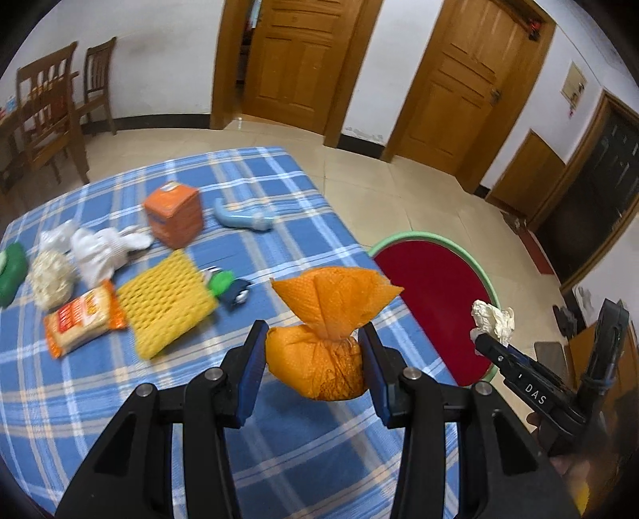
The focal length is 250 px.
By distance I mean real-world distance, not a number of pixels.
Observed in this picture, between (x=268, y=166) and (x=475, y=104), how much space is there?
2.164 m

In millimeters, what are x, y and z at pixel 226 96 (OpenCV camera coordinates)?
(-678, -1256, 1434)

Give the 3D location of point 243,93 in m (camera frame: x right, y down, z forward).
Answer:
(-0.644, -1.499, 1.704)

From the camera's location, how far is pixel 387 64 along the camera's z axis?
3.825 ft

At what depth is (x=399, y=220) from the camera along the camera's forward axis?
130.3cm

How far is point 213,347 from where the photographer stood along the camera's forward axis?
0.173 metres

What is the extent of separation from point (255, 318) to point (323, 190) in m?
1.206

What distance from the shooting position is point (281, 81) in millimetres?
1549

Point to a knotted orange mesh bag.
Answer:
(331, 304)

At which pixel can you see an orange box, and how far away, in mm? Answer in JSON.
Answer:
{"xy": [173, 214], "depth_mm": 186}

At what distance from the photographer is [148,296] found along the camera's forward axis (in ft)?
0.543

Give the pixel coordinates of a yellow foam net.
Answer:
(163, 304)

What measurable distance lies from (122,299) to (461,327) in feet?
1.544

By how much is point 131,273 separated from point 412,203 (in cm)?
154.7

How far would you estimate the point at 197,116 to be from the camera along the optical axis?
146.4cm

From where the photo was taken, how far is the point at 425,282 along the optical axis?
16.13 inches

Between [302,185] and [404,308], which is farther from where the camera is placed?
[302,185]

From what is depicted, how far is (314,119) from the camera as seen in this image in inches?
68.17

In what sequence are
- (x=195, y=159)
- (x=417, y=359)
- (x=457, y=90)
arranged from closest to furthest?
(x=417, y=359) < (x=195, y=159) < (x=457, y=90)

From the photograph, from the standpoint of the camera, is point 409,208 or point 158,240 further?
point 409,208

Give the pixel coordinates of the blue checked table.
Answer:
(80, 399)

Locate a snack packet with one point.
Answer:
(80,319)
